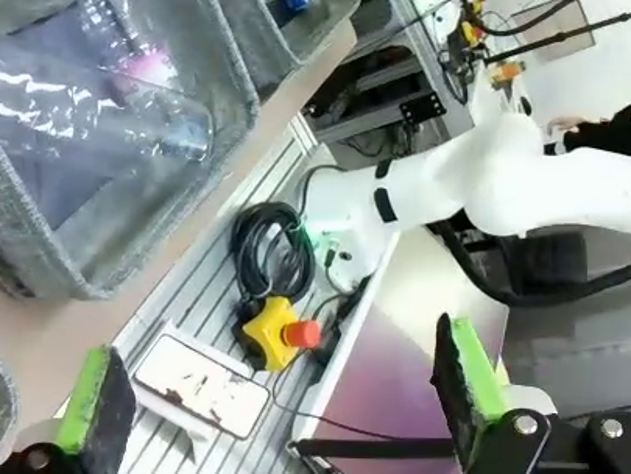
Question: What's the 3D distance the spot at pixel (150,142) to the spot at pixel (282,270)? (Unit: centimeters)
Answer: Best guess: 39.8 centimeters.

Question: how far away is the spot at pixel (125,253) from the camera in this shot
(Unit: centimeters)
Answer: 41.7 centimeters or so.

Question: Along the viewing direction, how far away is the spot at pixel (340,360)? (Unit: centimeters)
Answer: Approximately 89.4 centimeters.

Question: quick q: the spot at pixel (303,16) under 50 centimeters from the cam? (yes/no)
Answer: No

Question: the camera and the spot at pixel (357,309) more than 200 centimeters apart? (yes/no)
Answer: No

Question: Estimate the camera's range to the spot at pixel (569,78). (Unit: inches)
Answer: Roughly 109.5 inches.

